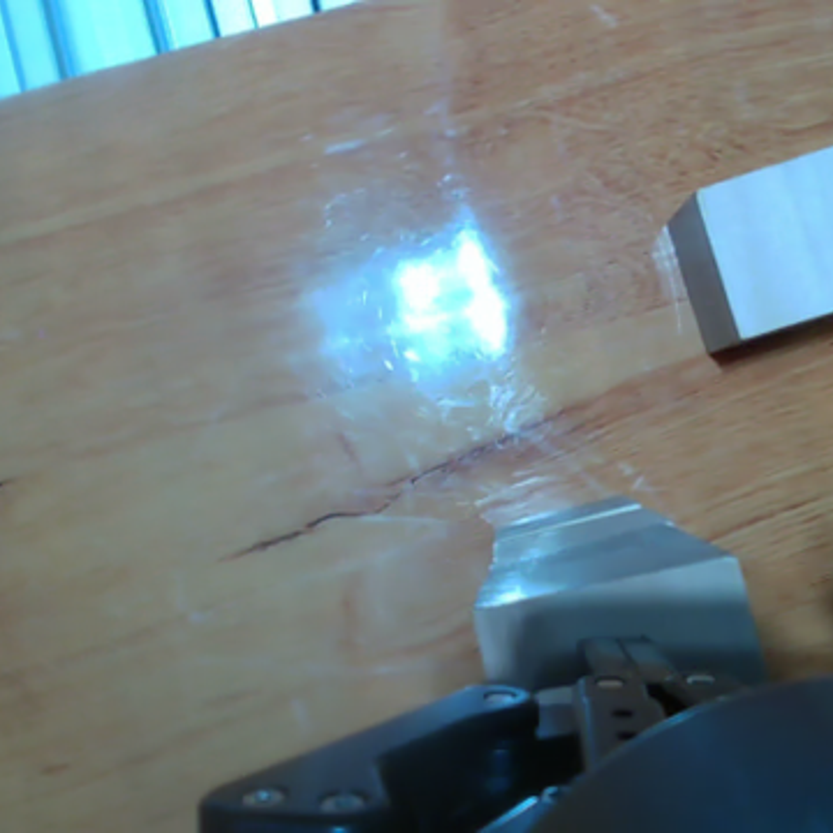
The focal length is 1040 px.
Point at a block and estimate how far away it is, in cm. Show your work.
Location: (769, 230)
Edge pixels: (750, 172), (799, 322)
Size in pixels = √((799 − 750)² + (322 − 172)²) = 158 px
Physical size ≈ 6.0 cm
Distance from the camera = focal length × physical size ÷ size in pixels = 1040 × 6.0 ÷ 158 = 39.5 cm
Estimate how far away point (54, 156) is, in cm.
46.9
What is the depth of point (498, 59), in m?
0.462
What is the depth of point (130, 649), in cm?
46.2
